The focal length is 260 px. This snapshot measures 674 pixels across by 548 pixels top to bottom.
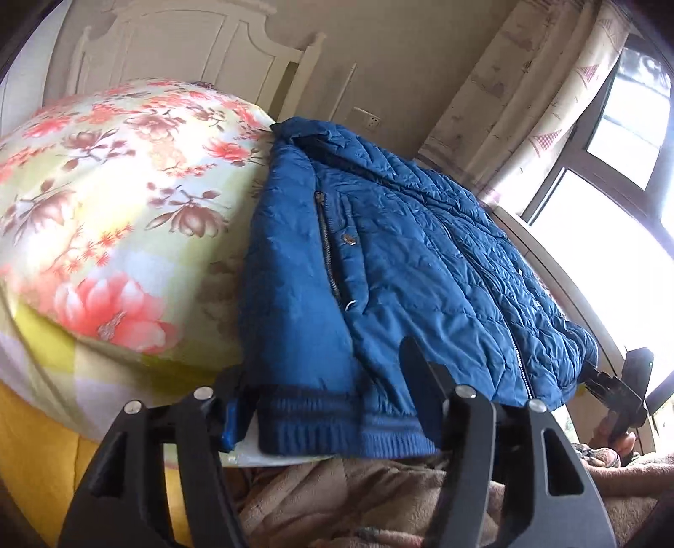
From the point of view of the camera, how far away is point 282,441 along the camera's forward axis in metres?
0.077

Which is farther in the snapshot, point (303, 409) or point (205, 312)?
point (205, 312)

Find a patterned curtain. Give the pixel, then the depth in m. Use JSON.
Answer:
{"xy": [526, 105], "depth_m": 0.580}

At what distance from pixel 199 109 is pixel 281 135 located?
161 millimetres

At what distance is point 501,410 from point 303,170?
310 mm

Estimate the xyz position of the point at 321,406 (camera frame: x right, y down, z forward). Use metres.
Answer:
(-0.006, 0.050, 0.093)

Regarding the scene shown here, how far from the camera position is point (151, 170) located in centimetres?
19.8

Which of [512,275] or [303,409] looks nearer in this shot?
[303,409]

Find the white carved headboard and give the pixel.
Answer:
(177, 38)

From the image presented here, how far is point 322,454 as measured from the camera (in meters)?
0.081

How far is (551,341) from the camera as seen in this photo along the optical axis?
233 millimetres

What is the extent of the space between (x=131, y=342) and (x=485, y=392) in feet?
0.734

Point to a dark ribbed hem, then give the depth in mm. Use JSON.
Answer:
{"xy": [393, 436], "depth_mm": 101}

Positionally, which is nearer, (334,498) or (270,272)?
(270,272)

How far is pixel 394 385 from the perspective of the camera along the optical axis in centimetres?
11.7

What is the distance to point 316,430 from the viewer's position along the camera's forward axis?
0.086m

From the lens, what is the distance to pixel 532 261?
59.4 cm

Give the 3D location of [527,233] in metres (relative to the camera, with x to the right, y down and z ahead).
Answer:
(0.581, -0.136, 0.625)

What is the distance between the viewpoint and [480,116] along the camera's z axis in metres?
0.849

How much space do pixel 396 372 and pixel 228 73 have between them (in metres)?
1.365
